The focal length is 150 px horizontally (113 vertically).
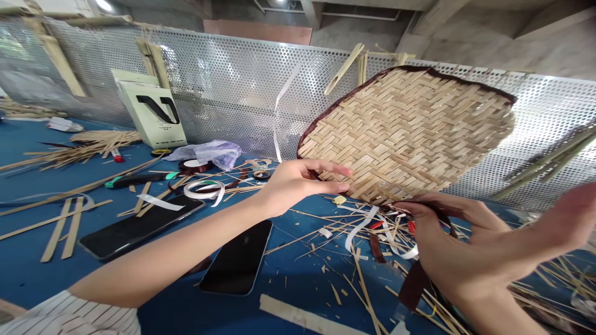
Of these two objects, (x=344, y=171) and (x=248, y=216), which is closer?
(x=248, y=216)

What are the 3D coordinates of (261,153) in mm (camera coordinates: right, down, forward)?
(-185, -88, 691)

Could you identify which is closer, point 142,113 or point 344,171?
point 344,171

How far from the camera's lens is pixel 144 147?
0.633m

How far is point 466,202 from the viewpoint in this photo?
0.127 m

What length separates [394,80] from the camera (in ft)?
0.598

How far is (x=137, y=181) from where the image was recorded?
15.71 inches

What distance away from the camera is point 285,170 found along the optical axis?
165mm

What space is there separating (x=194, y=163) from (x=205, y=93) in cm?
292.2

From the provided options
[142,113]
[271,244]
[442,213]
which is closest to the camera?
[442,213]

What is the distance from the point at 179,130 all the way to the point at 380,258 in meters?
0.876

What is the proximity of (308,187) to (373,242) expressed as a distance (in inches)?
11.79

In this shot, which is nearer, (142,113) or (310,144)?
(310,144)

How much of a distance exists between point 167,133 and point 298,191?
731 millimetres

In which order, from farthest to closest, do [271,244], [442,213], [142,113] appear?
[142,113] > [271,244] > [442,213]

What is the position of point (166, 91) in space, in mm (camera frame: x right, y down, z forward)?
(-475, -355, 519)

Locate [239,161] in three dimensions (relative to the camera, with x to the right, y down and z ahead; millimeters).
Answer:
(-254, -31, 615)

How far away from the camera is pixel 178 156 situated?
545mm

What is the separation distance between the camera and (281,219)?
13.64 inches

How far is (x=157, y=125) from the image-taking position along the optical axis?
558mm

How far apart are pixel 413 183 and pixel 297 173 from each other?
12.8cm

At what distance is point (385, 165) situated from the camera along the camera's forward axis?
0.564 ft

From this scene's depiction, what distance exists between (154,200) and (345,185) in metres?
0.425
